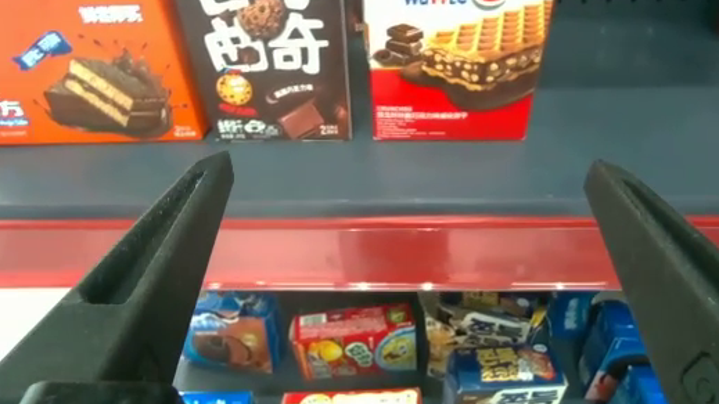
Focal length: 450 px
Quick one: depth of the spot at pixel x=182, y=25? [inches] 10.4 in
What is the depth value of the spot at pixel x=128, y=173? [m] 0.283 m
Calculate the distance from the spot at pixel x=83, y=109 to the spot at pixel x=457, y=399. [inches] 15.7 in
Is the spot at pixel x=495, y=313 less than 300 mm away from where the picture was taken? No
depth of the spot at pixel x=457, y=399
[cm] 44.6 cm
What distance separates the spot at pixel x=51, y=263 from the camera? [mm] 260 mm
